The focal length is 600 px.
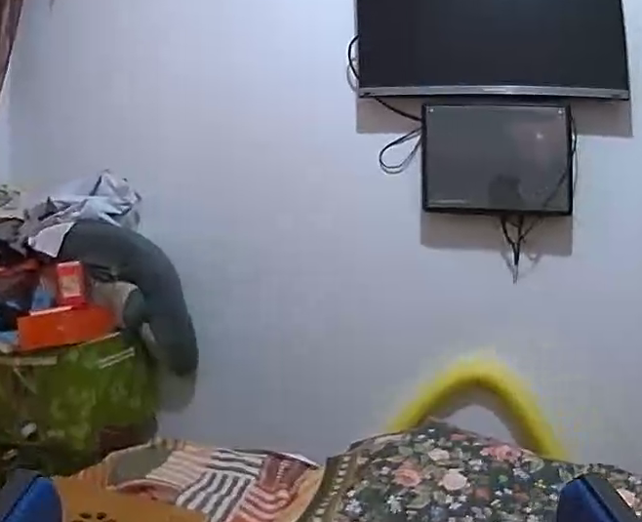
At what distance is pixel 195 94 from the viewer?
6.026 feet

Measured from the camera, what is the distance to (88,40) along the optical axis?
6.426 ft

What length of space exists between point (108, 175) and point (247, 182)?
47.7 cm

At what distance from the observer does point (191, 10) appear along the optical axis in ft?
5.99

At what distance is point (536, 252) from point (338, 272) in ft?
1.84

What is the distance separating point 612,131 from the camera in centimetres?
146.7

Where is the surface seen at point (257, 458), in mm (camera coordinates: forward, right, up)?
(1175, -129, -398)

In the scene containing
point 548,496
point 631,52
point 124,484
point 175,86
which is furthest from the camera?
point 175,86

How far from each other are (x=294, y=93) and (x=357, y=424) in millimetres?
1000

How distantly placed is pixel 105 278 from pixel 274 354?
0.56 meters

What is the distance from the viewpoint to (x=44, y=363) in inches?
59.22

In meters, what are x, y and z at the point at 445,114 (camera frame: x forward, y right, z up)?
(1.526, 0.323, 0.385)

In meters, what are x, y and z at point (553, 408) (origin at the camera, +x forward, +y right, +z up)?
(1.567, 0.654, -0.401)

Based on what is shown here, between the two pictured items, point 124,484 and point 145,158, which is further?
point 145,158

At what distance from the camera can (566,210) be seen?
1.45 metres

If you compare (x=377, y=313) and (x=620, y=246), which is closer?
(x=620, y=246)

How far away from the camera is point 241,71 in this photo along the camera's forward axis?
1785mm

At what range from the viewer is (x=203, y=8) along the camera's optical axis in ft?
5.95

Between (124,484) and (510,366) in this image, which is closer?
(124,484)

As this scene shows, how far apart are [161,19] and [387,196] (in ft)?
3.19

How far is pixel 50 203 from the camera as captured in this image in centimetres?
182.0

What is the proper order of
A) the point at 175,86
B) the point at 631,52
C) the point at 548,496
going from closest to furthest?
1. the point at 548,496
2. the point at 631,52
3. the point at 175,86

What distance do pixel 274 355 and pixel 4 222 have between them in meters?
1.04
